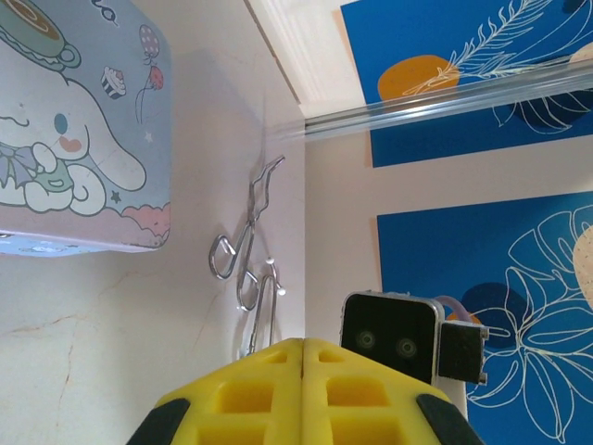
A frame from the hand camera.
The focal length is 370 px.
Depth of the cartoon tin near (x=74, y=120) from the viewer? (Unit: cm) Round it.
15
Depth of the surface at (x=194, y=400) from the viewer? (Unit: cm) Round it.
6
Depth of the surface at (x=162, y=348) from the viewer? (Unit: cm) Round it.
29
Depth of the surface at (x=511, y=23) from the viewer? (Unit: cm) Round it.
62
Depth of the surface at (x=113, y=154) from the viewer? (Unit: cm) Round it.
17
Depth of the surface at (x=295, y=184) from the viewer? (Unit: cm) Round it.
67
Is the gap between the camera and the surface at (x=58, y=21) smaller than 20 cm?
Yes.
